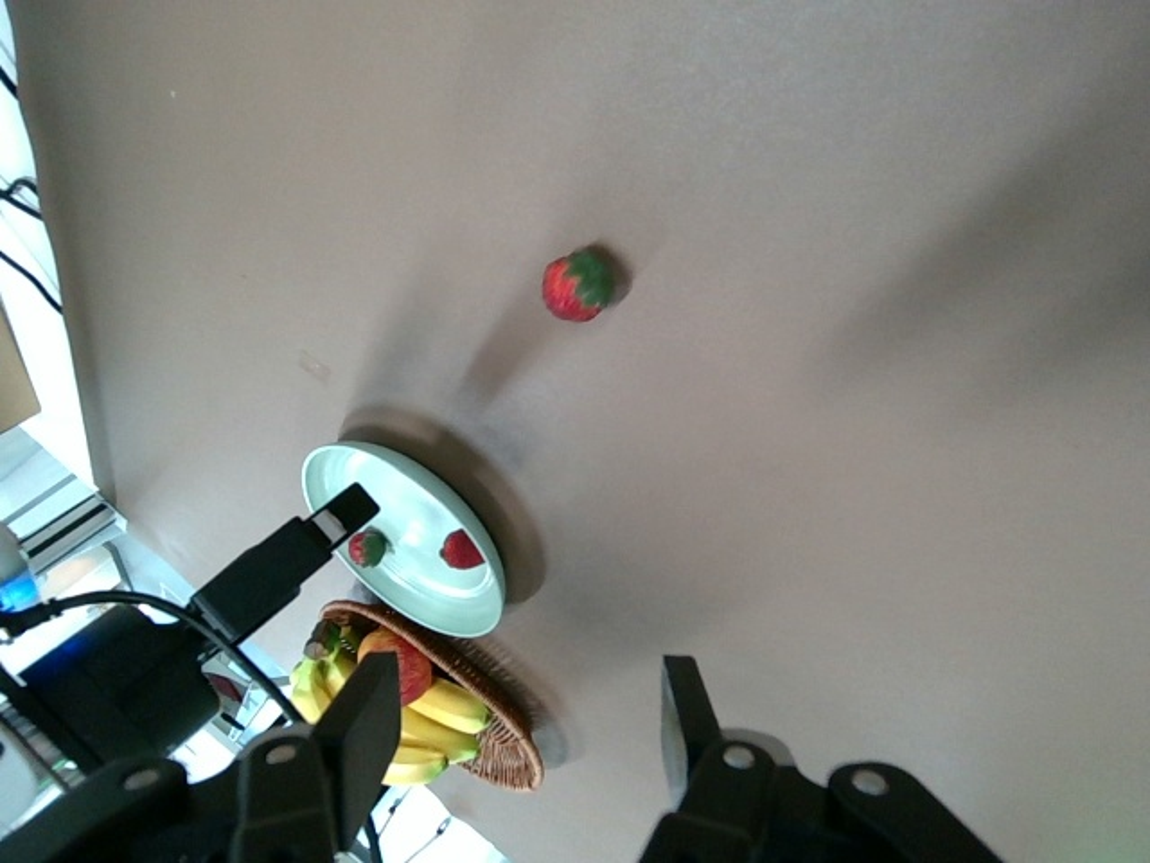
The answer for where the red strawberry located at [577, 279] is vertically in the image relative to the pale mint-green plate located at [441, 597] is up.
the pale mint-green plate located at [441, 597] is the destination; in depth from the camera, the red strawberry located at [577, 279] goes farther
